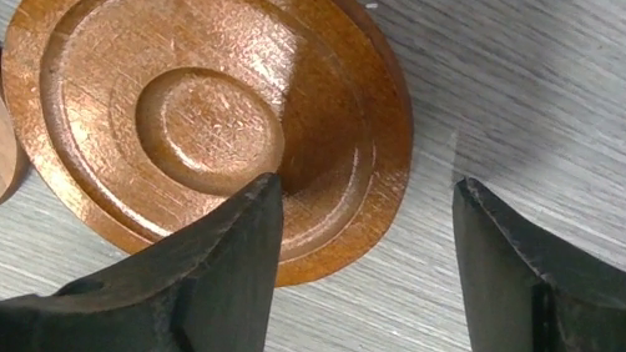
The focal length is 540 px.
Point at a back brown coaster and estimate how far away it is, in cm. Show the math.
Pixel: (205, 96)
Edges: (4, 51), (411, 140)
Span in the image = sqrt((411 - 4)^2 + (140 - 51)^2) = 417 px
Real span ≈ 10.6 cm
Depth = focal length * real span / span in the image = 540 * 10.6 / 417 = 13.7 cm
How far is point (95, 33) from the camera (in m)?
0.132
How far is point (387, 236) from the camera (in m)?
0.168
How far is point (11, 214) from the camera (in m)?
0.182
